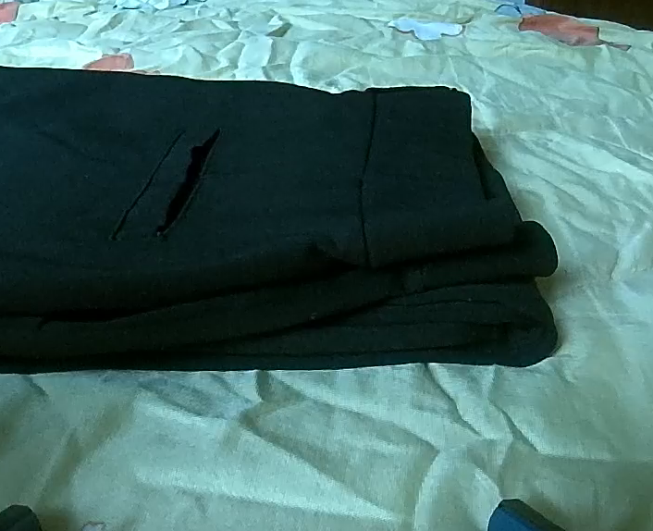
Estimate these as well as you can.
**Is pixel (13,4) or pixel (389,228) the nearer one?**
Pixel (389,228).

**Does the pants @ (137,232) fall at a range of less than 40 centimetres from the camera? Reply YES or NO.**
YES.

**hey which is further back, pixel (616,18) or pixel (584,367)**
Pixel (616,18).

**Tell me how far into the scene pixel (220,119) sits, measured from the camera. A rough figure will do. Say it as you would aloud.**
Twenty-seven centimetres.

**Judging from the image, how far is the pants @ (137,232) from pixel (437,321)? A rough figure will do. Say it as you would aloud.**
Nine centimetres.

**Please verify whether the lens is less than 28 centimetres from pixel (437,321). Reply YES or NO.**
YES.

